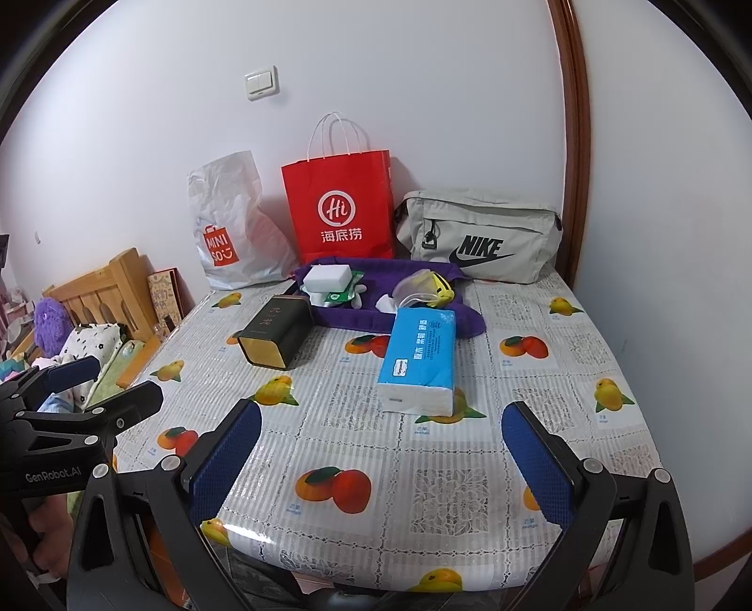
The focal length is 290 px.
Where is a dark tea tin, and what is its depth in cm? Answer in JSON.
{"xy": [275, 336], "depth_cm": 40.5}
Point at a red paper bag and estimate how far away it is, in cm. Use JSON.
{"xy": [340, 207], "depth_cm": 60.5}
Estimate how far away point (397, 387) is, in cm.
32.5
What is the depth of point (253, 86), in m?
0.51
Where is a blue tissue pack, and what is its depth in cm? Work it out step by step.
Position in the image: (420, 356)
Endpoints: (385, 356), (454, 366)
Size in pixels = √((454 - 385)² + (366 - 356)²) = 70 px
True size ≈ 8.5 cm
Distance from the camera = focal length × true size / size in pixels = 290 × 8.5 / 70 = 35.2 cm
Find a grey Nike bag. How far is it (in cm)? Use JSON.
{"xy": [479, 234], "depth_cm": 56.1}
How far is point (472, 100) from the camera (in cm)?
53.4
